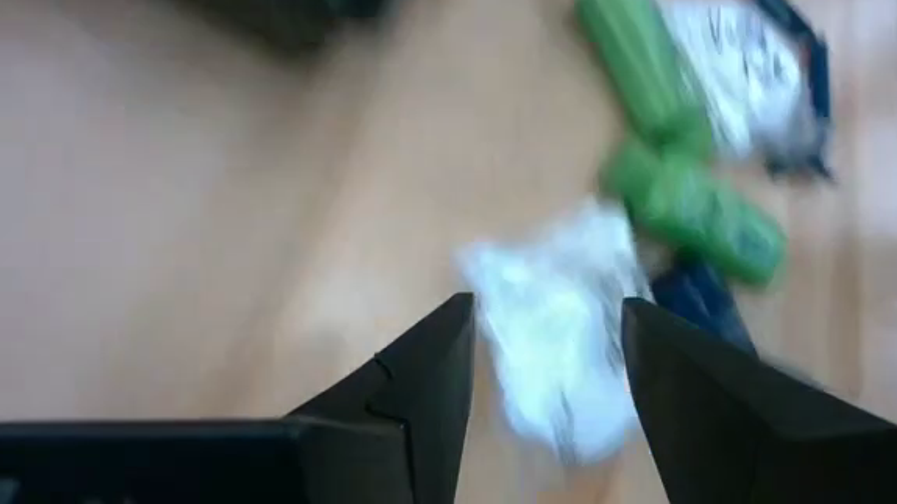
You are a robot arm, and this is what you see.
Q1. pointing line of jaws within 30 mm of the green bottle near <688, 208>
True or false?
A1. False.

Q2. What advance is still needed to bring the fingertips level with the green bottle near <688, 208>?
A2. About 10.2 cm.

